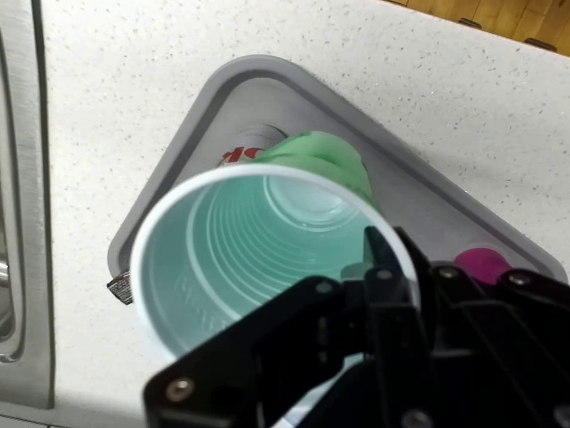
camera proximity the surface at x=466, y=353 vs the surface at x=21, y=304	the surface at x=466, y=353
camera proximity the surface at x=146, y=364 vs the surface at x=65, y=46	the surface at x=65, y=46
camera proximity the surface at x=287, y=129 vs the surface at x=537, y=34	the surface at x=287, y=129
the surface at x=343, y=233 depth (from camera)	23.2 cm
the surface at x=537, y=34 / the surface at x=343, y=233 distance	113.8 cm
